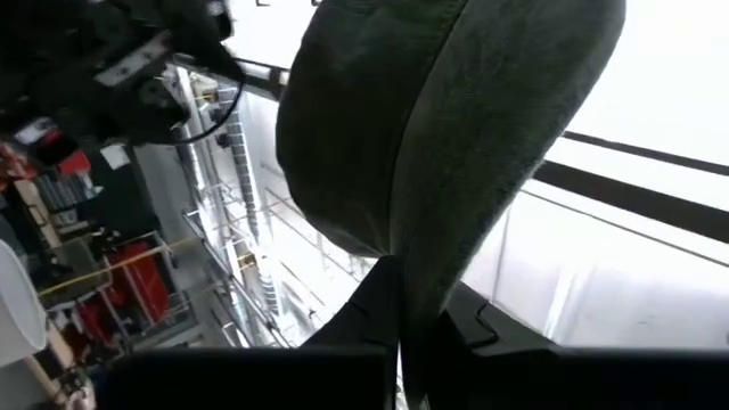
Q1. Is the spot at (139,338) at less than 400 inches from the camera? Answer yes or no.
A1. Yes.

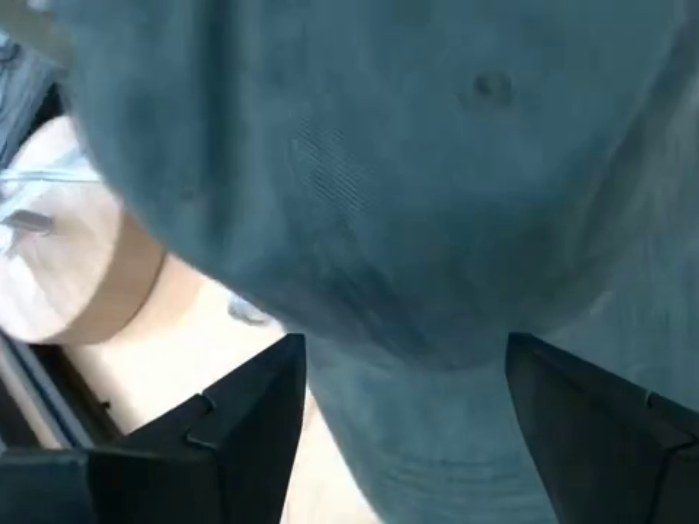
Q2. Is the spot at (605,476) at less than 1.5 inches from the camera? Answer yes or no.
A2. No.

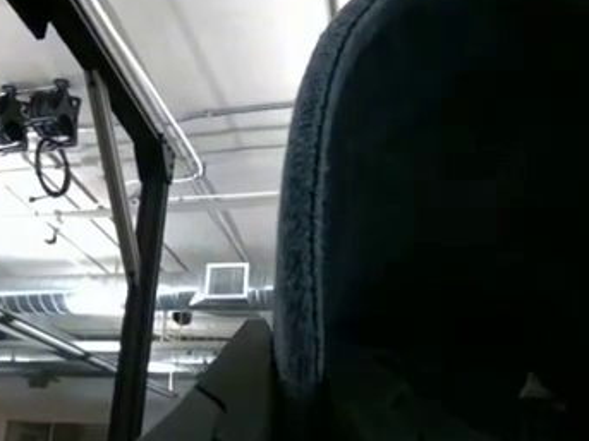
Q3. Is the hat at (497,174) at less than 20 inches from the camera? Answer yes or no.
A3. Yes.

